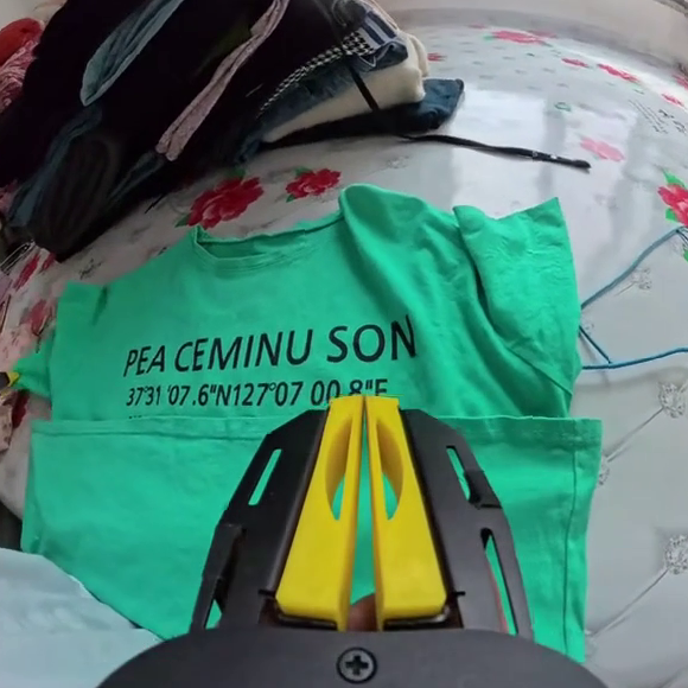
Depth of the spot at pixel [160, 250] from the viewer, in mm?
479

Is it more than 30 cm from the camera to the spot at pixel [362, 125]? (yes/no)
yes

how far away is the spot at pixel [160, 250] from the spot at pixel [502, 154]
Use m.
0.524

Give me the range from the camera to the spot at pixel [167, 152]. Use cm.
49.0

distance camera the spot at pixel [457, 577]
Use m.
0.053

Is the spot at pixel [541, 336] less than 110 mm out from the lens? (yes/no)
no

